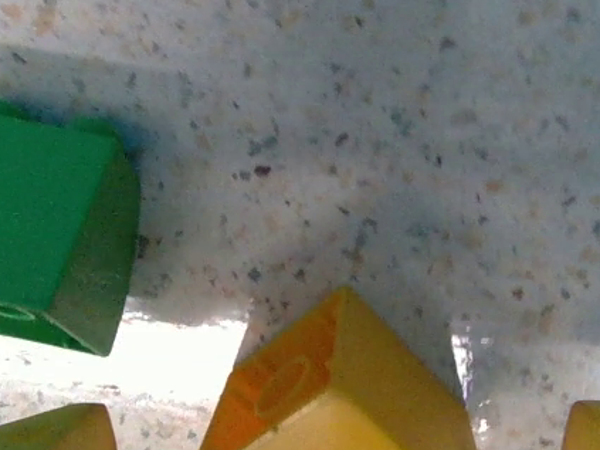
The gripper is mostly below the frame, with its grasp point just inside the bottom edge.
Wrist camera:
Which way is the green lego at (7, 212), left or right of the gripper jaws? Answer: left
